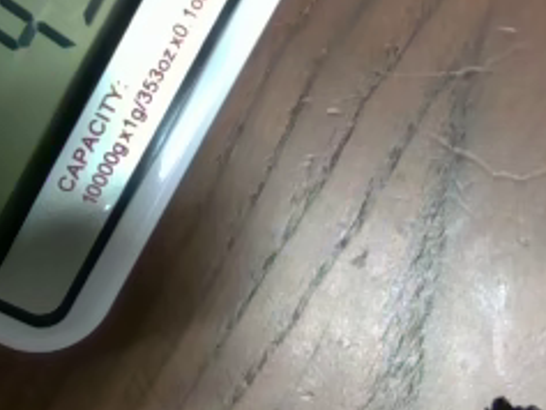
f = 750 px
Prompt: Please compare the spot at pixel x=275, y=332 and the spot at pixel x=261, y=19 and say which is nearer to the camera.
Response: the spot at pixel x=261, y=19

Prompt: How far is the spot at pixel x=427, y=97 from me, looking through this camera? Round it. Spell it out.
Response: fifteen centimetres

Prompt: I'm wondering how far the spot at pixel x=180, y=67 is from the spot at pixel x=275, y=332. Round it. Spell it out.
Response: six centimetres

